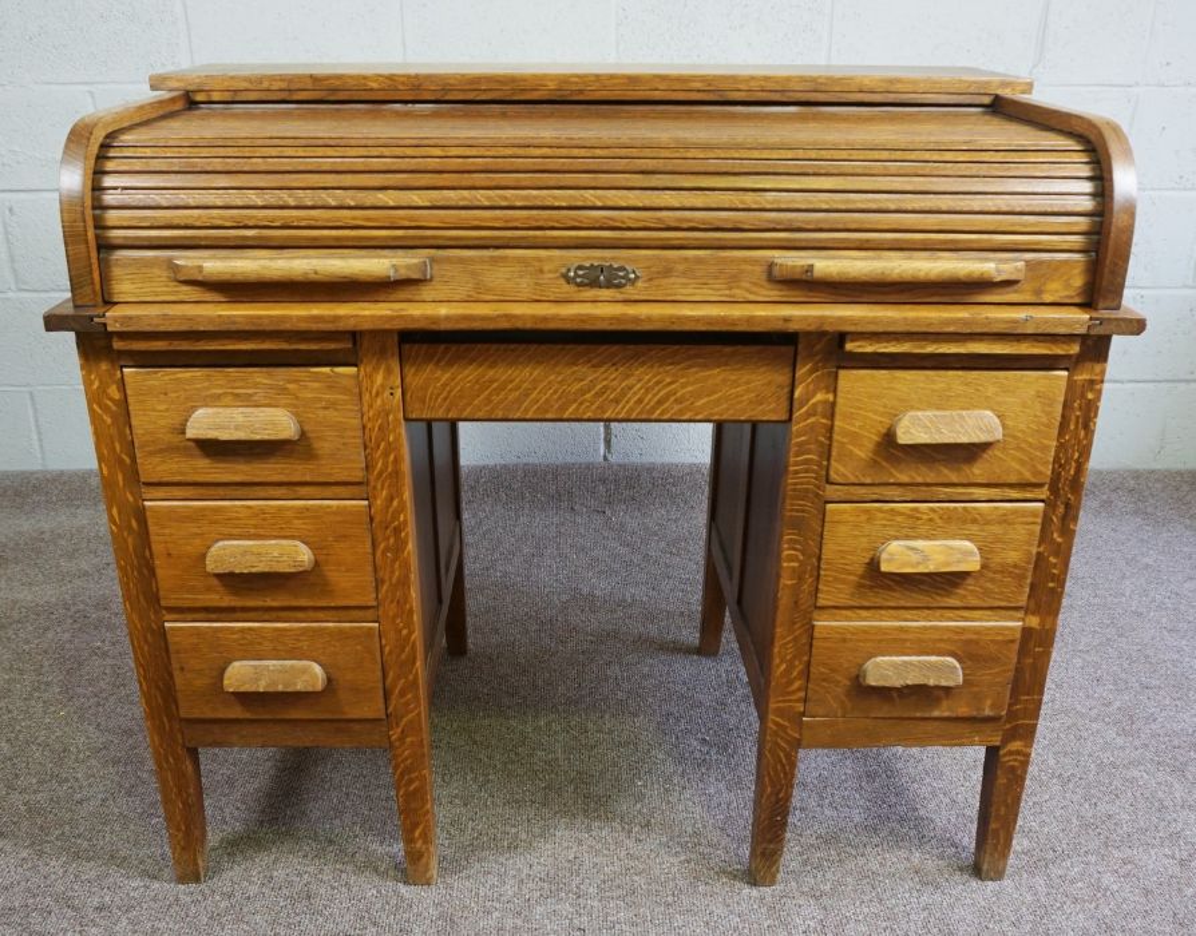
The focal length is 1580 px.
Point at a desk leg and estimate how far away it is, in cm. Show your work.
Pixel: (397, 597)
Edge pixels: (377, 332), (422, 881)
Span in the image = sqrt((422 - 377)**2 + (881 - 332)**2) = 551 px
Real span ~ 70.5 cm
Distance from the camera = focal length * real span / span in the image = 1580 * 70.5 / 551 = 202.2 cm
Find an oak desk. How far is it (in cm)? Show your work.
Pixel: (593, 298)
Edge pixels: (87, 387), (1099, 387)
Span in the image = 1099 - 87 = 1012 px
Real span ~ 122.6 cm
Distance from the camera = focal length * real span / span in the image = 1580 * 122.6 / 1012 = 191.4 cm
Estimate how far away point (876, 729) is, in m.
2.090
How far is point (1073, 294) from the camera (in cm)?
187.3
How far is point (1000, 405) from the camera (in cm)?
191.0
